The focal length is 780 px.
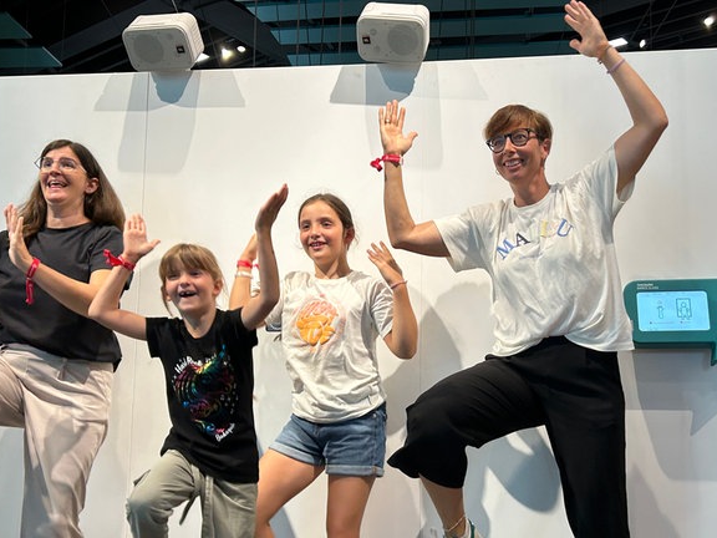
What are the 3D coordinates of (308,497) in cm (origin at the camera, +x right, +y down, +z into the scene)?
(-20, 92, 312)

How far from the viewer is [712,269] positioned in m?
3.04

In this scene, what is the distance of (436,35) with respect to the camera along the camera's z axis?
27.3 ft

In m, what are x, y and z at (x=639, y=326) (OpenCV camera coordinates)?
(1.07, 0.22, 2.96)

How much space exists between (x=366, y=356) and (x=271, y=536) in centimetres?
70

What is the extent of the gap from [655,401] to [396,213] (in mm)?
1280

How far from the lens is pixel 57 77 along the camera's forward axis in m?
3.55

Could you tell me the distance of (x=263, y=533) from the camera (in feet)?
8.68

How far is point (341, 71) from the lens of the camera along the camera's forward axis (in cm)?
338

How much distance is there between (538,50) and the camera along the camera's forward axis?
9.08 metres

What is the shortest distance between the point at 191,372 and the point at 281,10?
5983 millimetres

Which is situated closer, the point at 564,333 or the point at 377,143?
the point at 564,333

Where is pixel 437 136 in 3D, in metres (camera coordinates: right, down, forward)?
(0.33, -0.56, 3.27)

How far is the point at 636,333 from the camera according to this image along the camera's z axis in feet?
9.70

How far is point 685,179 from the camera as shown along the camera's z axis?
10.2ft

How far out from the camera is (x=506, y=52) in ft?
29.6

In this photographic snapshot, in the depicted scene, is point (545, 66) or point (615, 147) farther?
point (545, 66)

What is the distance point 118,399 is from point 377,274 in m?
1.21

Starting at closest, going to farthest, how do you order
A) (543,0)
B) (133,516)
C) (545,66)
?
1. (133,516)
2. (545,66)
3. (543,0)

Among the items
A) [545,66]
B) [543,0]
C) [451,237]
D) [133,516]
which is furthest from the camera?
[543,0]

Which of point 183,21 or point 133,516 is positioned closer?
point 133,516

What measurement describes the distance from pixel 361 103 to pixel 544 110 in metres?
0.77

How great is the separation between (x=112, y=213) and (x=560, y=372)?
5.60 feet
